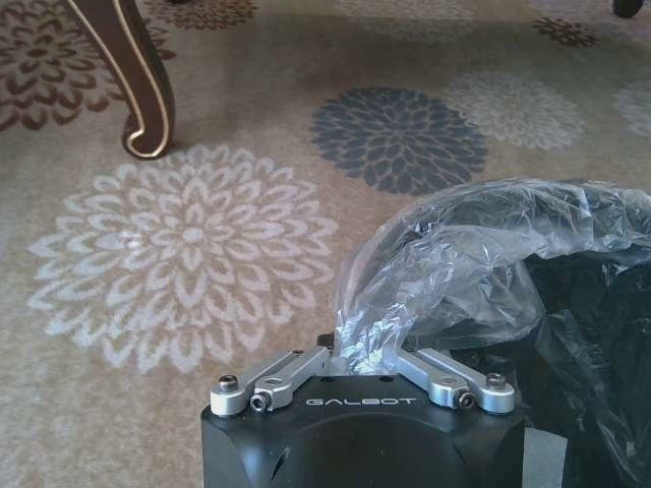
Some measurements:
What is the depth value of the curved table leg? 63.1 cm
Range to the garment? Not found
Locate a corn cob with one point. Corn cob not visible
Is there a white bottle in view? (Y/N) N
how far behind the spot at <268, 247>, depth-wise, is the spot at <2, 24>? 33.2 cm
